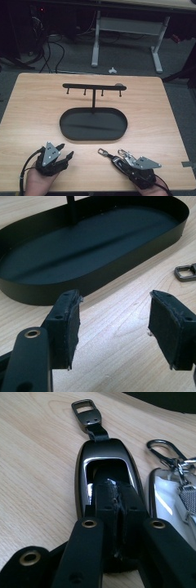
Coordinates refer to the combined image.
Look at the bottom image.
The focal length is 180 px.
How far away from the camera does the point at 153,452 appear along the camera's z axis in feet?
0.421

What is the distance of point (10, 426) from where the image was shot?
0.530ft

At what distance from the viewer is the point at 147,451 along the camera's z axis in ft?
0.458

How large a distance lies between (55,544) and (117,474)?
2.16 inches

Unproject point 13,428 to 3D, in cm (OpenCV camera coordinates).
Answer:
(-7.6, -5.6, 16.0)

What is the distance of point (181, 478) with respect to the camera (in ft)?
0.344

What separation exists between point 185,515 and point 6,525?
0.106 m

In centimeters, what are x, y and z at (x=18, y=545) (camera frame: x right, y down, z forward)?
(-4.7, 3.3, 10.6)

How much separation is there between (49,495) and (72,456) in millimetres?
38

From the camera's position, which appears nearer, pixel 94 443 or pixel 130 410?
pixel 94 443

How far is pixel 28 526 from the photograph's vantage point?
0.112 m

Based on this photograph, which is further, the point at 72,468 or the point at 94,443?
the point at 72,468

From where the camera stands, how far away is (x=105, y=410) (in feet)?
0.552

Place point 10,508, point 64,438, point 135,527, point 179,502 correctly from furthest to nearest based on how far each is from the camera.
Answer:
point 64,438 → point 10,508 → point 179,502 → point 135,527

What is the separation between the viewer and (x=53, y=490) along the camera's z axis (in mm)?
125

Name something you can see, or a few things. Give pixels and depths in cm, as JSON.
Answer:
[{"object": "silver key holder", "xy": [179, 498], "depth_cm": 9.8}, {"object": "fob", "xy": [105, 448], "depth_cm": 10.5}]

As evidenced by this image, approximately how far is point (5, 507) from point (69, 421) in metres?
0.092

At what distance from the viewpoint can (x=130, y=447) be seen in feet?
0.468
